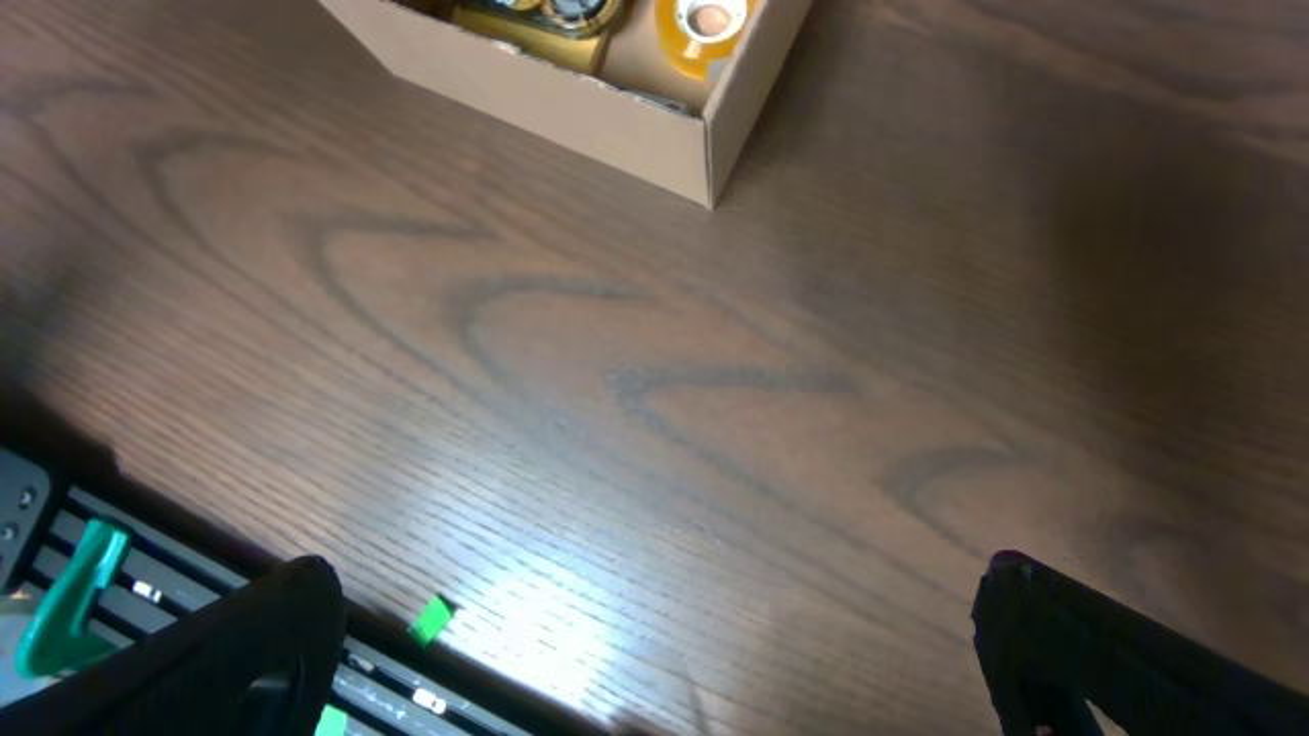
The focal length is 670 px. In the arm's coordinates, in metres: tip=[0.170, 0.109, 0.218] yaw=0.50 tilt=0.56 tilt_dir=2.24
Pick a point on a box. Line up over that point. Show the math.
Box: pixel (675, 144)
Where the gripper would land: (701, 494)
Offset right in the picture ≈ -0.007 m
Offset up in the picture ≈ 0.143 m
Picture right, in the arm's axes = (cos(yaw), sin(yaw)) = (cos(0.50), sin(0.50)) = (0.878, 0.479)
Picture up, in the arm's axes = (-sin(yaw), cos(yaw)) = (-0.479, 0.878)
Move = offset right * picture right + offset up * picture up = -0.007 * (0.878, 0.479) + 0.143 * (-0.479, 0.878) = (-0.075, 0.122) m
New position = tip + move = (0.170, 0.109) + (-0.075, 0.122) = (0.095, 0.231) m
Length of the move = sqrt((-0.075)^2 + 0.122^2) = 0.143 m
Lined up to begin with (within 0.02 m)? 0.143 >= 0.02, so no
